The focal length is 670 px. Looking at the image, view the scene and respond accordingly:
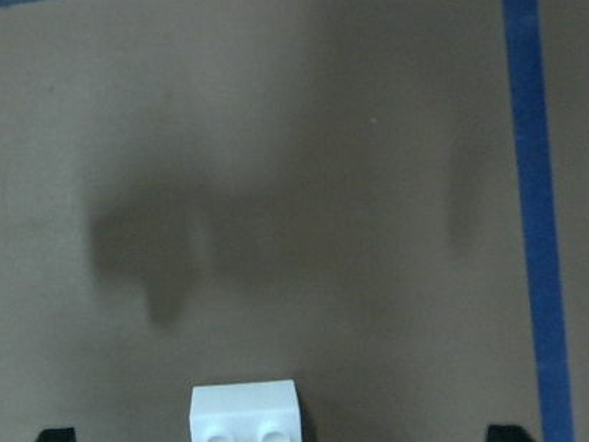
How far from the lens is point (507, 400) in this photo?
0.22 m

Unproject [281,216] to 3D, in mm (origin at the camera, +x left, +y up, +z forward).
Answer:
(4, 1, 203)

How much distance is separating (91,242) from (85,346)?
3.4 cm

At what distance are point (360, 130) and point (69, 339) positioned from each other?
111 millimetres

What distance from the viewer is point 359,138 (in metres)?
0.20

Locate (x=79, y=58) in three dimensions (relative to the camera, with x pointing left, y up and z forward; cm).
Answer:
(6.2, 4.7, 18.9)

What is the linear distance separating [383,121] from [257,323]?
7.3 centimetres

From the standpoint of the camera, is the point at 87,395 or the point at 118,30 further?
the point at 87,395

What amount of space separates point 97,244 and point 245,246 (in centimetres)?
4.6

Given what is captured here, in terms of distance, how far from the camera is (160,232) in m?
0.20

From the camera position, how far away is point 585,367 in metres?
0.22

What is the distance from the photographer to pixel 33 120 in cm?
19.1

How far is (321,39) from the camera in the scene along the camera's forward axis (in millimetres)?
193

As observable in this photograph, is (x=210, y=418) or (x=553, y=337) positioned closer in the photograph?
(x=210, y=418)

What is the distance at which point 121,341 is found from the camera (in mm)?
208

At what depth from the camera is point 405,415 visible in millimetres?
219

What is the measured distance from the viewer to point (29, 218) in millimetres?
197

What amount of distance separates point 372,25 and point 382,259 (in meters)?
0.07

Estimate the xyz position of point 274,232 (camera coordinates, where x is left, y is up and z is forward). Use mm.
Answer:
(6, -3, 204)

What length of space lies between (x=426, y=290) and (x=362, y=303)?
2.0 centimetres
